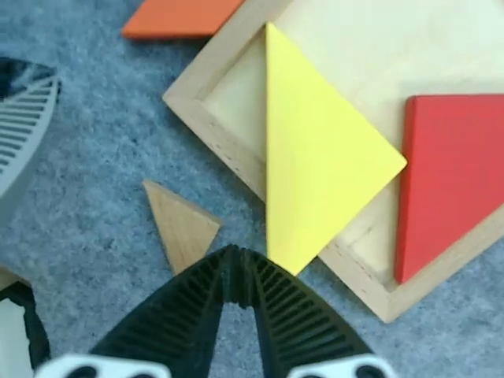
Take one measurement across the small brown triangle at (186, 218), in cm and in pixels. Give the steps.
True span ≈ 2.0 cm
Edges: (157, 228), (207, 212)
Apparent span = √((207 − 157)² + (228 − 212)²) = 52 px
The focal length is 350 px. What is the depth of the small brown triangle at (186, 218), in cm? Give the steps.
Depth = focal length × true span / apparent span = 350 × 2.0 / 52 = 13.5 cm
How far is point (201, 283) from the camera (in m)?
0.102
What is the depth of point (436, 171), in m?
0.121
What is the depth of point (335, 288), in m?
0.142
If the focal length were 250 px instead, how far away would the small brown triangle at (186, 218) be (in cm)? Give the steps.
Depth = focal length × true span / apparent span = 250 × 2.0 / 52 = 9.6 cm
